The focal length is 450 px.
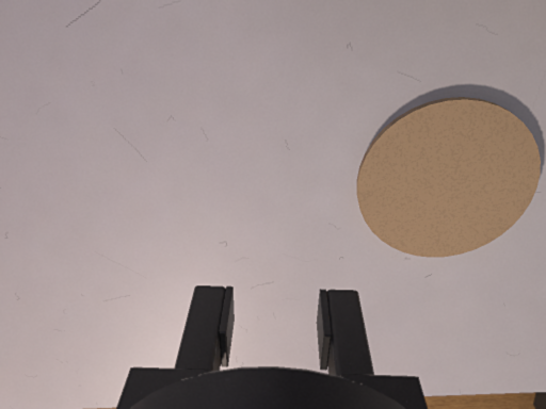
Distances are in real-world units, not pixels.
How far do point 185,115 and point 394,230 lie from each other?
0.390 ft

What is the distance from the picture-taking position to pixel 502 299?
0.255 m

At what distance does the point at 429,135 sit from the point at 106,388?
0.879 ft

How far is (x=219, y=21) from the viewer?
0.621ft

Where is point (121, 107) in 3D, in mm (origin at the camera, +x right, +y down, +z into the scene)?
(-71, -46, 210)

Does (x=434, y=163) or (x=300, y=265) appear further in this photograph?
(x=300, y=265)

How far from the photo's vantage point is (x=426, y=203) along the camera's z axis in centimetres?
22.3

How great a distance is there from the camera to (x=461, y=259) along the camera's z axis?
24.3 cm

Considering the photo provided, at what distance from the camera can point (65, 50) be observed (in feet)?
0.651

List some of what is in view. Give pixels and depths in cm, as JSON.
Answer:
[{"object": "coaster", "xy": [448, 177], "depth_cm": 21.5}]

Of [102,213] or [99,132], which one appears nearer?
[99,132]

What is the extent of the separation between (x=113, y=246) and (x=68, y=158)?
5.5cm

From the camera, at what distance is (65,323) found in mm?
283

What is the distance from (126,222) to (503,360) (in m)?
0.241

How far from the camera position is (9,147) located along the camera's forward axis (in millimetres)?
224

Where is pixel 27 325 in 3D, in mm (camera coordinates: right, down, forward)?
(-156, 77, 286)

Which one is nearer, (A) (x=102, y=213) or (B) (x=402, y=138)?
(B) (x=402, y=138)

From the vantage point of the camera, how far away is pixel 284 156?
0.218 m
